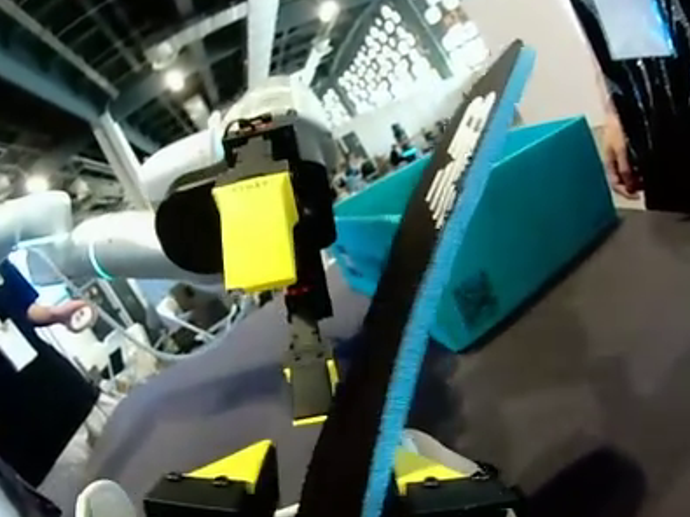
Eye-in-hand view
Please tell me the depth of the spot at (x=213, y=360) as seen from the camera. 69.5 centimeters
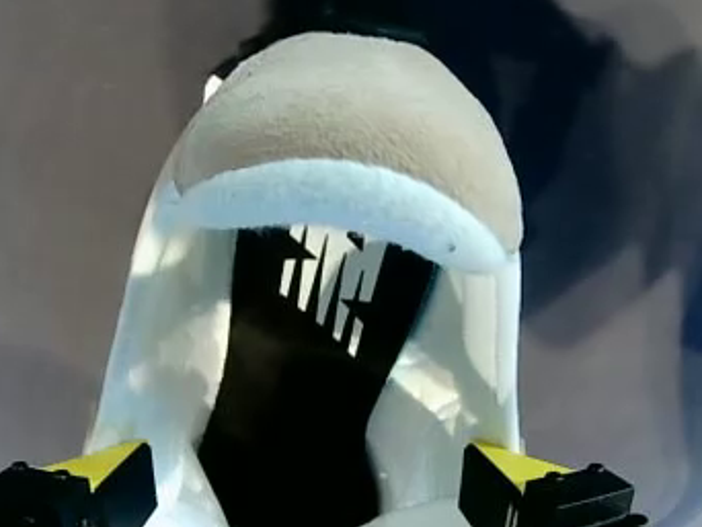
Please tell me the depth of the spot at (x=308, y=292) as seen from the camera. 13.2 centimeters
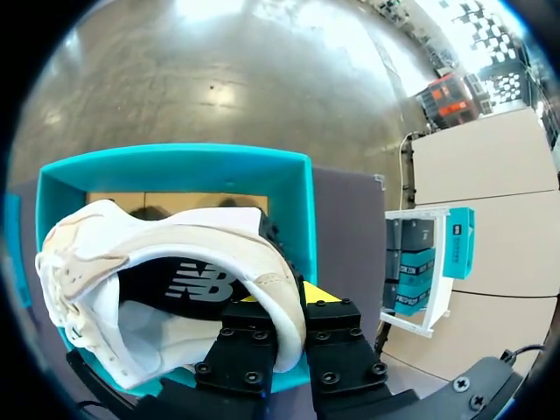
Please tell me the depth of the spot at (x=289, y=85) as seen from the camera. 126.6 centimeters
